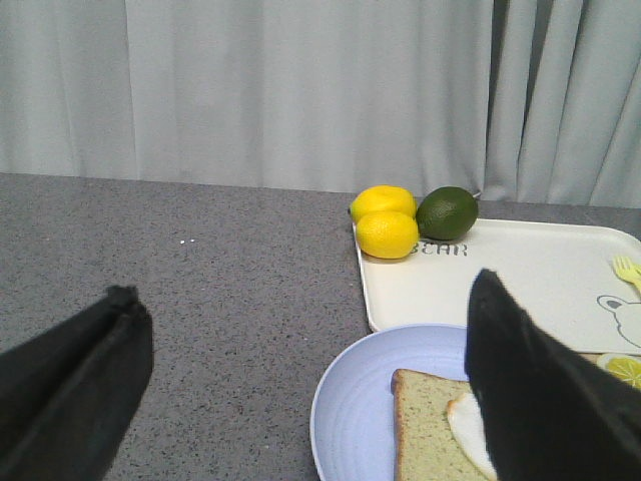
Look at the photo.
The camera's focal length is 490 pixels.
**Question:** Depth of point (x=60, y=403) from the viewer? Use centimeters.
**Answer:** Around 7.1 centimeters

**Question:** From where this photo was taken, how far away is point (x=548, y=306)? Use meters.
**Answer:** Around 0.519 meters

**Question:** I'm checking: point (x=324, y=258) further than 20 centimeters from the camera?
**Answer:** Yes

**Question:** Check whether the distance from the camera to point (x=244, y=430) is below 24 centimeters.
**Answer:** No

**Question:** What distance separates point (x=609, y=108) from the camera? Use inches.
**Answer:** Around 28.3 inches

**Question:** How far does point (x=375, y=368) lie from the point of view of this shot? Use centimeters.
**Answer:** Around 39.6 centimeters

